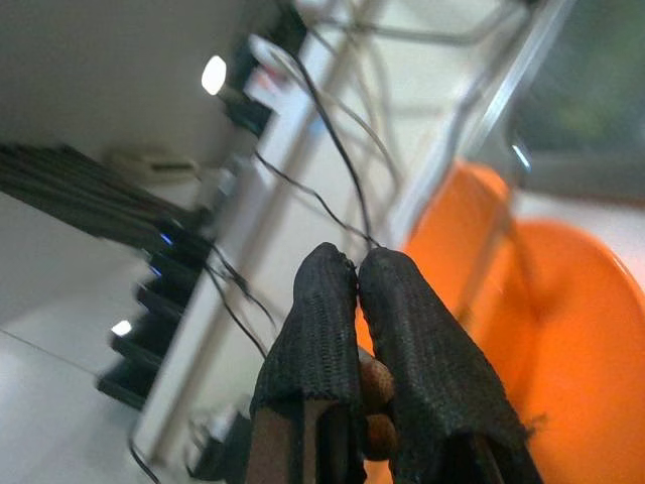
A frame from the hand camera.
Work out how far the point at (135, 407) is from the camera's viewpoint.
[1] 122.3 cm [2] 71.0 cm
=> [2] 71.0 cm
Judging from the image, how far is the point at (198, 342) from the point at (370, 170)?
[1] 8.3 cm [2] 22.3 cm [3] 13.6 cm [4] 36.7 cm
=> [4] 36.7 cm
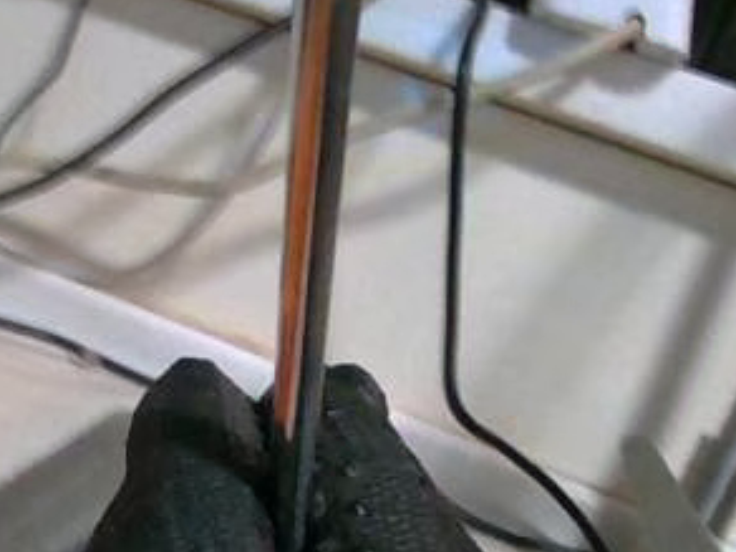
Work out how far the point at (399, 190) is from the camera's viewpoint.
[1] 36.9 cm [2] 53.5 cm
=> [2] 53.5 cm
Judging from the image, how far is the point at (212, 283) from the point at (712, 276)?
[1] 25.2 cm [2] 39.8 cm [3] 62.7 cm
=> [1] 25.2 cm
